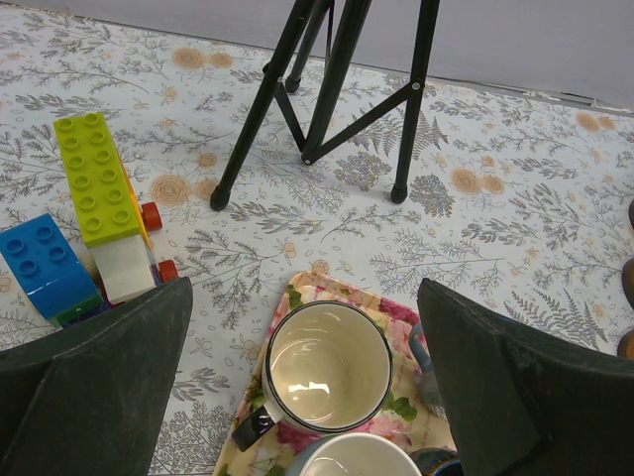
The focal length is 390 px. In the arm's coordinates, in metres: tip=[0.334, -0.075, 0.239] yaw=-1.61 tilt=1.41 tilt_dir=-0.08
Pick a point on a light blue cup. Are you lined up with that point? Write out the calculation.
Light blue cup: pixel (351, 453)
Going straight down, the gripper lands at: (261, 363)
Offset right in the picture ≈ 0.066 m
Offset up in the picture ≈ -0.051 m
Picture right, in the arm's axes = (cos(yaw), sin(yaw)) = (cos(-1.61), sin(-1.61)) = (-0.039, -0.999)
Picture up, in the arm's axes = (-sin(yaw), cos(yaw)) = (0.999, -0.039)
Move = offset right × picture right + offset up × picture up = 0.066 × (-0.039, -0.999) + (-0.051) × (0.999, -0.039) = (-0.054, -0.064) m
Goal = tip + move = (0.334, -0.075) + (-0.054, -0.064) = (0.280, -0.139) m
Length of the move = √((-0.054)² + (-0.064)²) = 0.084 m
Lined up (within 0.02 m)? 0.084 ≥ 0.02, so no
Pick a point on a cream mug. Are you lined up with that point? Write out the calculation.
Cream mug: pixel (327, 369)
Going straight down, the gripper lands at: (261, 363)
Offset right in the picture ≈ 0.067 m
Offset up in the picture ≈ 0.016 m
Picture right, in the arm's axes = (cos(yaw), sin(yaw)) = (cos(-1.61), sin(-1.61)) = (-0.039, -0.999)
Picture up, in the arm's axes = (-sin(yaw), cos(yaw)) = (0.999, -0.039)
Move = offset right × picture right + offset up × picture up = 0.067 × (-0.039, -0.999) + 0.016 × (0.999, -0.039) = (0.013, -0.068) m
Goal = tip + move = (0.334, -0.075) + (0.013, -0.068) = (0.347, -0.143) m
Length of the move = √(0.013² + (-0.068)²) = 0.069 m
Lined up (within 0.02 m)? 0.069 ≥ 0.02, so no
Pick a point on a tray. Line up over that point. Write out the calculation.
Tray: pixel (403, 421)
Going straight down, the gripper lands at: (261, 363)
Offset right in the picture ≈ 0.137 m
Offset up in the picture ≈ -0.025 m
Picture right, in the arm's axes = (cos(yaw), sin(yaw)) = (cos(-1.61), sin(-1.61)) = (-0.039, -0.999)
Picture up, in the arm's axes = (-sin(yaw), cos(yaw)) = (0.999, -0.039)
Move = offset right × picture right + offset up × picture up = 0.137 × (-0.039, -0.999) + (-0.025) × (0.999, -0.039) = (-0.030, -0.136) m
Goal = tip + move = (0.334, -0.075) + (-0.030, -0.136) = (0.304, -0.211) m
Length of the move = √((-0.030)² + (-0.136)²) = 0.139 m
Lined up before the move (within 0.02 m)? 0.139 ≥ 0.02, so no
